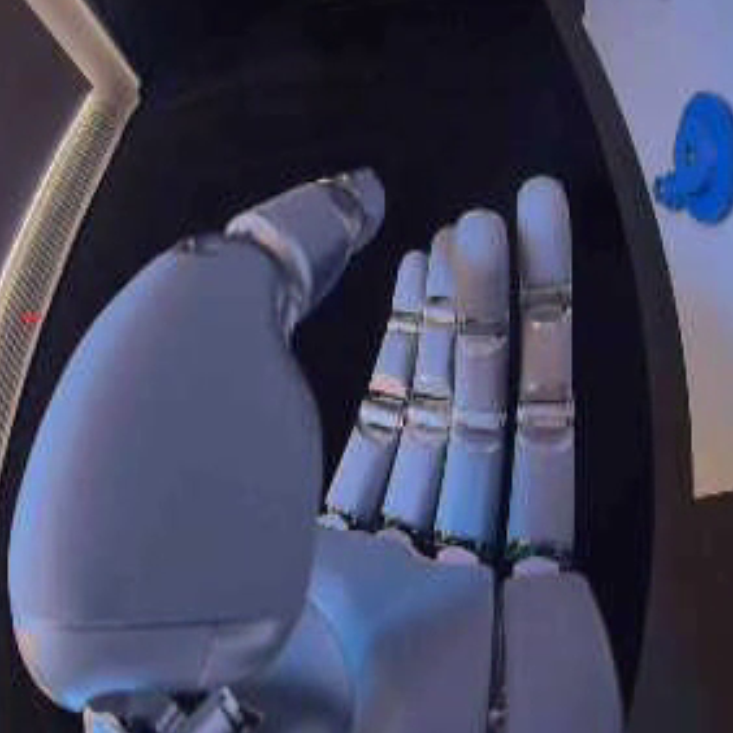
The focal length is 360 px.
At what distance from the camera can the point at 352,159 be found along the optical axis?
0.70 meters

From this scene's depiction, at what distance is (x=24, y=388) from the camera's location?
0.89 m

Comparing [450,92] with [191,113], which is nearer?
[450,92]

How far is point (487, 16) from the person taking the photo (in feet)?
2.21

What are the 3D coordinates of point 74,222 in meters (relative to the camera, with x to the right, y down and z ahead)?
(-1.085, -0.419, 0.973)

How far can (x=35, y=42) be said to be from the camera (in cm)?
72.2

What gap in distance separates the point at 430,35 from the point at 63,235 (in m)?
1.34

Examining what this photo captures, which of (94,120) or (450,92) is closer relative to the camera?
(450,92)

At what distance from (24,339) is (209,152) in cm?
89.9

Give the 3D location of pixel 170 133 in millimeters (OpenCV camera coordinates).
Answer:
(-627, -608, 925)

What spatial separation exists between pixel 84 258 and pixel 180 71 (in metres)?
0.67

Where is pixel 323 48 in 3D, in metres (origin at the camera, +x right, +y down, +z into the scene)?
(-0.095, -0.695, 0.802)

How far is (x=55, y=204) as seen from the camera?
91.5 centimetres

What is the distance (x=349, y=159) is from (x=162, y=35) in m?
1.07

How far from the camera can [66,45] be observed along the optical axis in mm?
828

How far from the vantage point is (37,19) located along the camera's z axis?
27.49 inches

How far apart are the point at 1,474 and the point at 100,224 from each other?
2.829ft

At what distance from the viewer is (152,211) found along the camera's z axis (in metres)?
0.86

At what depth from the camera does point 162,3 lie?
90.1 centimetres

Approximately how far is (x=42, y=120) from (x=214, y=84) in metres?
0.76
